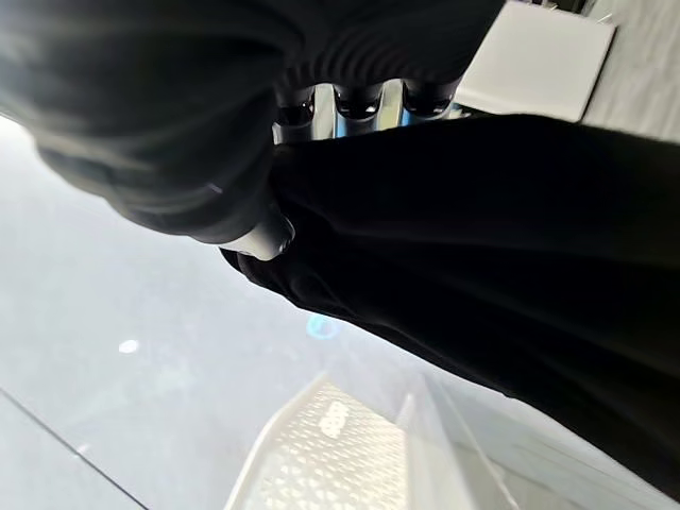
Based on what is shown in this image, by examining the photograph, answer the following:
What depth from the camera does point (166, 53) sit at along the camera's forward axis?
0.166 ft

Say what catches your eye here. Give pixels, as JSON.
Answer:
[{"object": "black cloth", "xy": [510, 244]}]

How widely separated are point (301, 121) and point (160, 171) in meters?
0.07

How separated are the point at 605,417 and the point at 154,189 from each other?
11.9cm

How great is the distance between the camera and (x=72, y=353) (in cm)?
69.5

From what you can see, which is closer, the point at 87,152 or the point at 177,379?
the point at 87,152

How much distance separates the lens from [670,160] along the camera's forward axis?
0.07 meters

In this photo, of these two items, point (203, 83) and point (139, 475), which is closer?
point (203, 83)

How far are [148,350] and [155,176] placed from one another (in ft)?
2.46

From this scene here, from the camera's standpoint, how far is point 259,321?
761 millimetres

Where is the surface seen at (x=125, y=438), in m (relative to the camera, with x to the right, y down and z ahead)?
(-0.379, 0.319, 0.640)

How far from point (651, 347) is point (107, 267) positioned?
0.91 meters

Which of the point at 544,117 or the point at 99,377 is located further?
the point at 99,377

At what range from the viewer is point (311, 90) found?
12.1 cm

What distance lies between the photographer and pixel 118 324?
0.73 meters

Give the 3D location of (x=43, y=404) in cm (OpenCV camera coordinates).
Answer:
(-54.6, 25.8, 64.7)

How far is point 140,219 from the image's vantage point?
0.08 meters

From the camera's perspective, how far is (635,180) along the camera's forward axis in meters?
0.07
